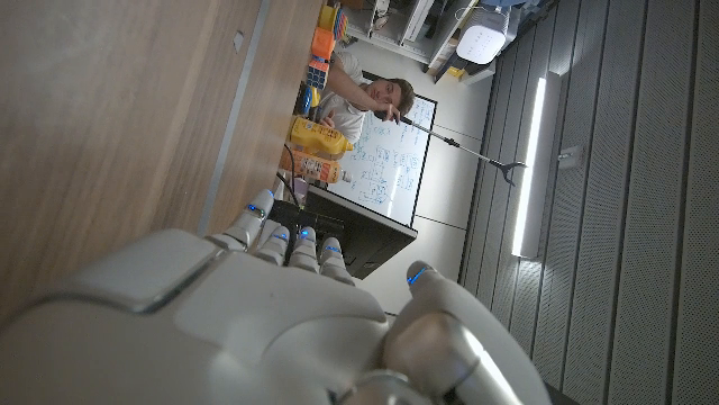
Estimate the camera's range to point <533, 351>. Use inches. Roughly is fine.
Close to 58 in.

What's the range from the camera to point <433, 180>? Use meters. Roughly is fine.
Around 2.32 m.

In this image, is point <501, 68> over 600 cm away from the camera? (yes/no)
No

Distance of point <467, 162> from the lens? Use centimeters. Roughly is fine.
Depth: 238 cm.

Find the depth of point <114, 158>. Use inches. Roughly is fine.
Its depth is about 5 in.

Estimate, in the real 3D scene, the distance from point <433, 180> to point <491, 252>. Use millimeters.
approx 751 mm

